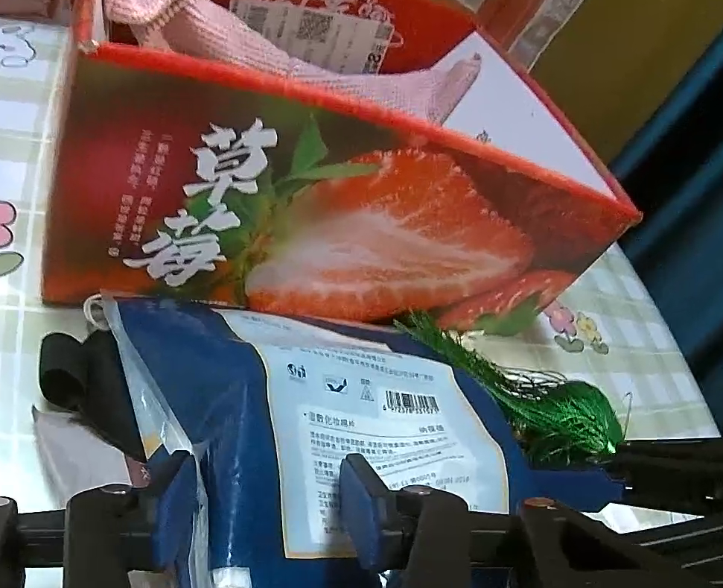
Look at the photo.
Which object, the black strap at <67, 373> or the red strawberry box at <327, 224>, has more distance to the camera? -> The red strawberry box.
Q: distance between the red strawberry box at <327, 224> and the pink knitted cloth at <201, 23>? -> 15 cm.
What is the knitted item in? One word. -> Box
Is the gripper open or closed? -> The gripper is open.
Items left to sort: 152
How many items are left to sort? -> There are 152 items left to sort.
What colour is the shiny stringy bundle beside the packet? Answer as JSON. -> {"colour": "green"}
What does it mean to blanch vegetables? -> Boil briefly, then cool in ice water
Give me the range from the camera to the surface at <662, 112>. -> 72 cm.
